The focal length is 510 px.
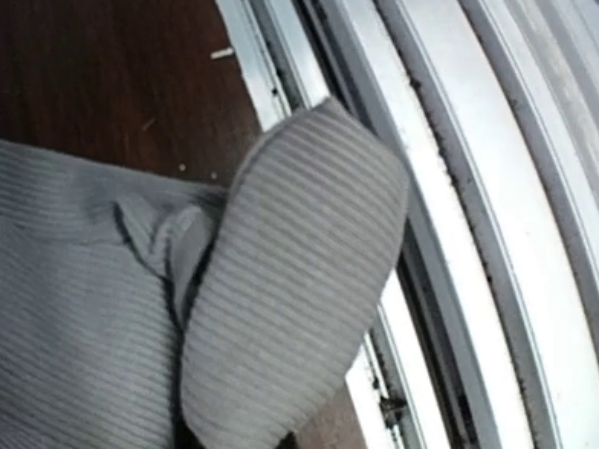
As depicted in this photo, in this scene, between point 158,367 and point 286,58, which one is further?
point 286,58

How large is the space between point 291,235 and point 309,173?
1.1 cm

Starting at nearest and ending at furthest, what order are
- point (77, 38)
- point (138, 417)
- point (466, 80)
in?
1. point (138, 417)
2. point (77, 38)
3. point (466, 80)

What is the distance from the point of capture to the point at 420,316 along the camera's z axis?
0.143 m

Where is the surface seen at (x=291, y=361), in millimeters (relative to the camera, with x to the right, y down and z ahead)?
(-1, 23, 86)

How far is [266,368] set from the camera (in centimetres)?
8.5

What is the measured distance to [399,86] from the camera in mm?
136

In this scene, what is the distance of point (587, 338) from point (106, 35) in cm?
15.8

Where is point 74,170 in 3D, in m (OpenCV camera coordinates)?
(-0.049, -0.011, 0.104)

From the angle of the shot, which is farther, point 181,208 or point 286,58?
point 286,58

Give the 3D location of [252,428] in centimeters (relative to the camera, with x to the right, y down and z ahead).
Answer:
(-0.7, 3.5, 8.4)

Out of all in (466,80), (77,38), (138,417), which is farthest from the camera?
(466,80)

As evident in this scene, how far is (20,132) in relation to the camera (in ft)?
0.366

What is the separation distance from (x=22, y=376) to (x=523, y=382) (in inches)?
4.77

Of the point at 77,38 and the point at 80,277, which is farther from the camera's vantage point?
the point at 77,38

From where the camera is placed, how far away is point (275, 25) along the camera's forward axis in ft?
0.471

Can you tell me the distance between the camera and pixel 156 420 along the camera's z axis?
0.285ft

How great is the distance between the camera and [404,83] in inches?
5.37

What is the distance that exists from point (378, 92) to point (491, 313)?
66mm

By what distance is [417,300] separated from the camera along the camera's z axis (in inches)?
5.66

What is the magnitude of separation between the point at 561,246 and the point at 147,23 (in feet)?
0.427

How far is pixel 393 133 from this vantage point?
0.134m
